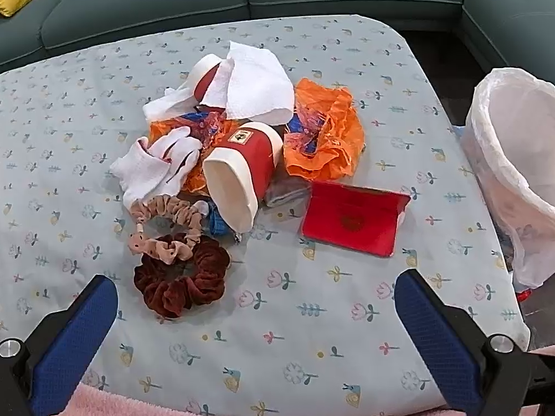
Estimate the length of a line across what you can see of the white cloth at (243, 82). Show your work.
True span ~ 9.1 cm
Opposite edges: (215, 76), (294, 94)
Span in the image = sqrt((294 - 215)**2 + (94 - 76)**2) = 81 px
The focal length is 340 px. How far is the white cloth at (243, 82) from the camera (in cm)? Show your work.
Depth = focal length * true span / span in the image = 340 * 9.1 / 81 = 38.2 cm
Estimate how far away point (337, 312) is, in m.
0.266
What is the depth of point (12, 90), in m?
0.556
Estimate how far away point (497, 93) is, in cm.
37.9
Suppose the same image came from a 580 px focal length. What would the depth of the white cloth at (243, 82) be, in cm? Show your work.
Depth = focal length * true span / span in the image = 580 * 9.1 / 81 = 65.2 cm
